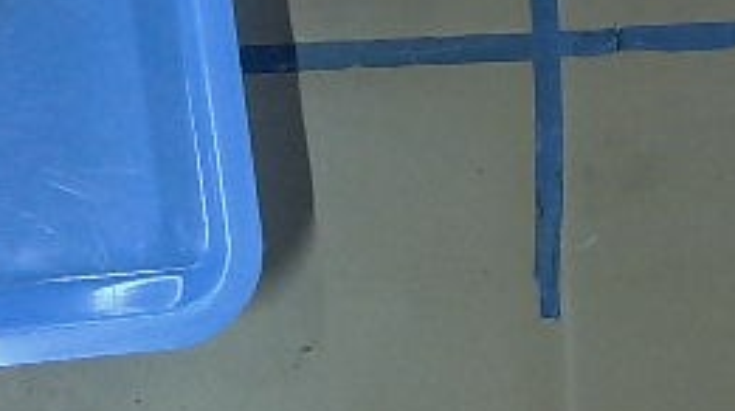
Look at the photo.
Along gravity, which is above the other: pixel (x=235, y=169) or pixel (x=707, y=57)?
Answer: pixel (x=235, y=169)
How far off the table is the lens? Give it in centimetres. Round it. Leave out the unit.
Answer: 48
